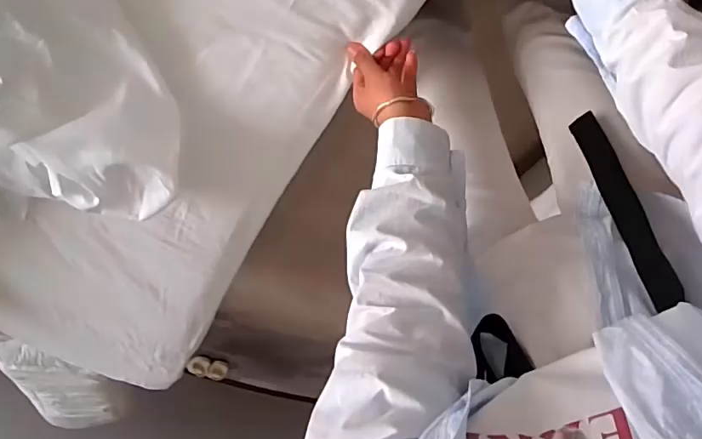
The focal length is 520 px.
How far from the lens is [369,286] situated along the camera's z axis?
40.7cm

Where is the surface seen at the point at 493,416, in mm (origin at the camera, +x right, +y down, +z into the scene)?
(73, 117, 281)

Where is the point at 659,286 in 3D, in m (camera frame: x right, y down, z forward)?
(0.258, 0.068, 0.393)

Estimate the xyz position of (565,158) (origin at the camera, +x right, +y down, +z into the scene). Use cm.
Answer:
(23.4, -6.5, 53.5)

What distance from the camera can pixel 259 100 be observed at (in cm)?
59.5

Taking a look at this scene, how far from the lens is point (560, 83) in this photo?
554 mm

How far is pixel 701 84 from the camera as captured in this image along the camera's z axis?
26.0 cm

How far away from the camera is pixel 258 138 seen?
2.138 feet

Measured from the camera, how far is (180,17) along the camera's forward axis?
0.515 metres

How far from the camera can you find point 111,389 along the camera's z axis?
1930 mm

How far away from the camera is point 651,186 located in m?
0.424

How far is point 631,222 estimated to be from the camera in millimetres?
432

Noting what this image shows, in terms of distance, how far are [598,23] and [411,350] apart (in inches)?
10.91
